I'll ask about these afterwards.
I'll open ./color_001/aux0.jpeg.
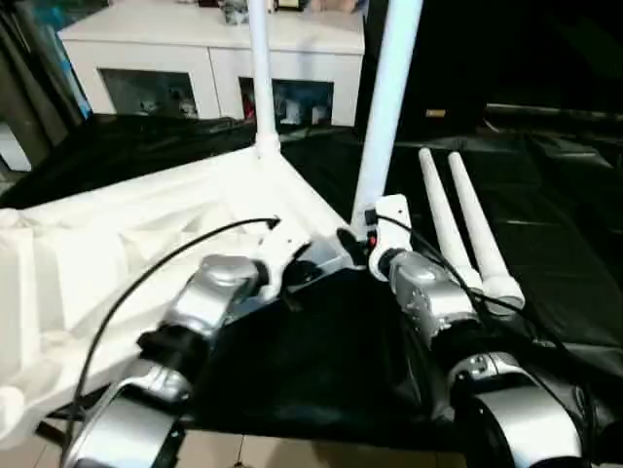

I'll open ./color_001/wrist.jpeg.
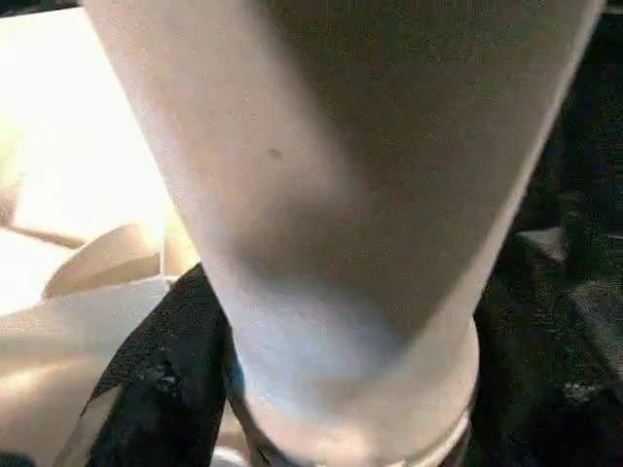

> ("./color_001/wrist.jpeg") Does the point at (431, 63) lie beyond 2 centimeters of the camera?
Yes.
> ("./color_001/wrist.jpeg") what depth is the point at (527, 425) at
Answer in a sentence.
The depth is 6.5 centimeters.
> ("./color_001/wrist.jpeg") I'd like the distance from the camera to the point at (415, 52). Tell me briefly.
3.5 centimeters, roughly.
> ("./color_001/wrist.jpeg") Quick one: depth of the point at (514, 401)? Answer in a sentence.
That's 6.7 centimeters.
